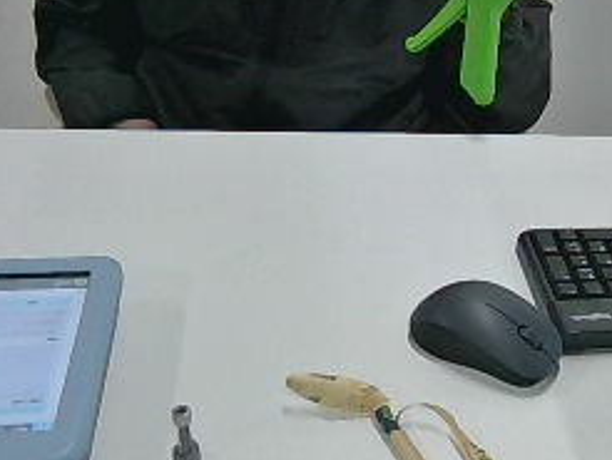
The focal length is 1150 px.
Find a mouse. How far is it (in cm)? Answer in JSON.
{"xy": [478, 324], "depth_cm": 76.6}
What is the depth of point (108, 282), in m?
0.779
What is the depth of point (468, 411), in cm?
73.3
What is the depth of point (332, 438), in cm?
70.7
